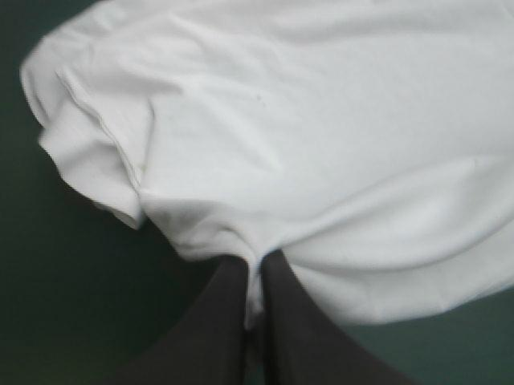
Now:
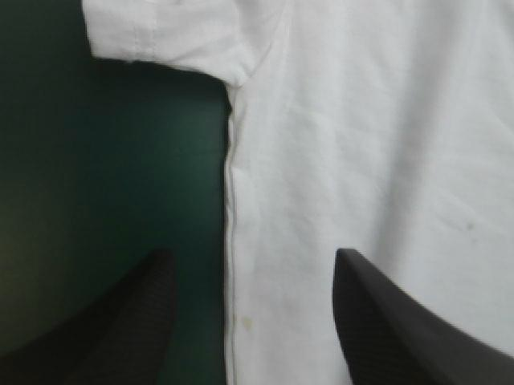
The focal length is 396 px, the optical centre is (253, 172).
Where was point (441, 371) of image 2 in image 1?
on the gripper
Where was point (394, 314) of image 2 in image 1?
on the gripper
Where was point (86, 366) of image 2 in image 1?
on the gripper
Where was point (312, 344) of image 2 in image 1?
out of view
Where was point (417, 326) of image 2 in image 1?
on the gripper
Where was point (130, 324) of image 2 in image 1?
on the gripper
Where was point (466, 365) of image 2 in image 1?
on the gripper
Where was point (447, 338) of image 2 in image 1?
on the gripper
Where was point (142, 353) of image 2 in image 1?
on the gripper
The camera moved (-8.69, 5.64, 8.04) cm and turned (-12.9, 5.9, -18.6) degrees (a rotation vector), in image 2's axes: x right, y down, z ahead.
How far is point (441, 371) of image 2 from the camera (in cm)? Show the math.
Match in image 1: it moves with the camera, so can't triangulate
Estimated depth: about 6.1 cm
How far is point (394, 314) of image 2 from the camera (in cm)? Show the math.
Match in image 1: it moves with the camera, so can't triangulate
Estimated depth: about 8.1 cm
